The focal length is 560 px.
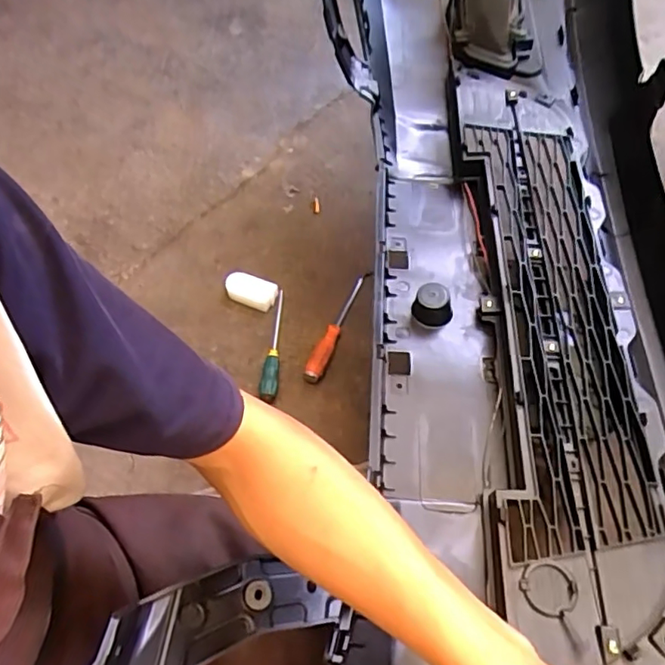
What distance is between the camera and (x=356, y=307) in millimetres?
1094

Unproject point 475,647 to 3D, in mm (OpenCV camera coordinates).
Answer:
(77, 170, 305)

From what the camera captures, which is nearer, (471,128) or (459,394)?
(459,394)

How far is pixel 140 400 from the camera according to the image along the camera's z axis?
11.19 inches

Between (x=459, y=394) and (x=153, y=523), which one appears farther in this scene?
(x=459, y=394)

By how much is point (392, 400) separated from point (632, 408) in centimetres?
26.2

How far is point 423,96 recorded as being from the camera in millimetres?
1049

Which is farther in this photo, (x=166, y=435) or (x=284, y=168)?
(x=284, y=168)

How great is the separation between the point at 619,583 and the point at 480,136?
655 millimetres

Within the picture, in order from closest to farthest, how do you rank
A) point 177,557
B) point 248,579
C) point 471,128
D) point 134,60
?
point 248,579, point 177,557, point 471,128, point 134,60

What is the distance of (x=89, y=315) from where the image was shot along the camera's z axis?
0.885 ft

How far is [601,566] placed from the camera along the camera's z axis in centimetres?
52.5

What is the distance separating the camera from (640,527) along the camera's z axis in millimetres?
543

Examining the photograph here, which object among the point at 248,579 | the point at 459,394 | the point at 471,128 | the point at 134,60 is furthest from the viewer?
the point at 134,60

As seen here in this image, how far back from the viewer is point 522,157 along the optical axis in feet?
2.81

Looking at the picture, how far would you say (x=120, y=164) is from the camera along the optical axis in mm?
1166

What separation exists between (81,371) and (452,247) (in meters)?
0.65

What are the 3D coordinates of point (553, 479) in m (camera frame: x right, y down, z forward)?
(0.225, 0.150, 0.574)

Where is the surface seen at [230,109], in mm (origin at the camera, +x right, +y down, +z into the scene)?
(-246, -536, 1352)

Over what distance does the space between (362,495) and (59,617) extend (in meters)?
0.23

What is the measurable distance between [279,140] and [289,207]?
0.18 m

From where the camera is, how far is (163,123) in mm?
1355

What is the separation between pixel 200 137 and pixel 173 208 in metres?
0.27
